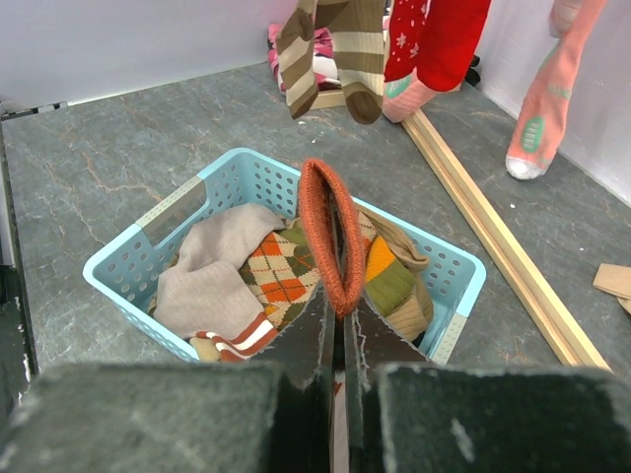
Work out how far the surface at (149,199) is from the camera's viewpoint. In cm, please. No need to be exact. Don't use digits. fifty-four centimetres
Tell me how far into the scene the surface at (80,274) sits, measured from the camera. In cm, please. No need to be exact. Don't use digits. forty-seven centimetres
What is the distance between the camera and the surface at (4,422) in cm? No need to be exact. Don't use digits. thirty-seven centimetres
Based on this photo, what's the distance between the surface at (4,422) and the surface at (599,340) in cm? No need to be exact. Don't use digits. fifty-six centimetres
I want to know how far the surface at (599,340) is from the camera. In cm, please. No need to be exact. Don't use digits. forty-two centimetres
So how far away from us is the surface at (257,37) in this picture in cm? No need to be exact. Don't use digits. eighty-one centimetres
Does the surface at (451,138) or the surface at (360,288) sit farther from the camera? the surface at (451,138)
